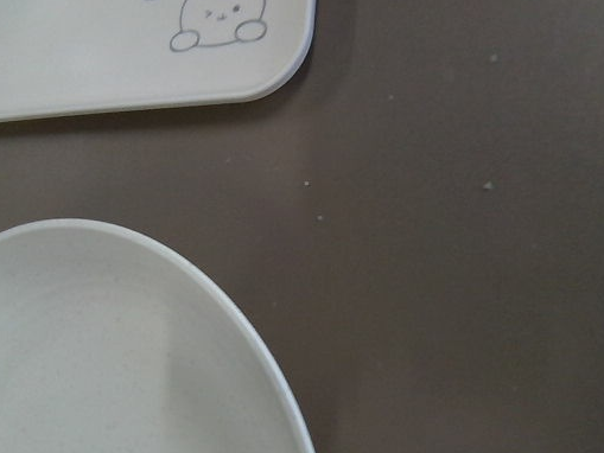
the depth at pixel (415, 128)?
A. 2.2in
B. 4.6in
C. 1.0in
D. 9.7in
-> D.
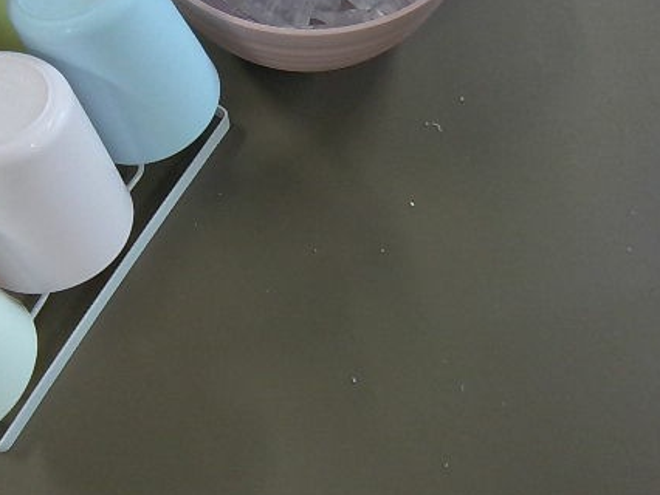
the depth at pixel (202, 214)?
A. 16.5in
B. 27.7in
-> A.
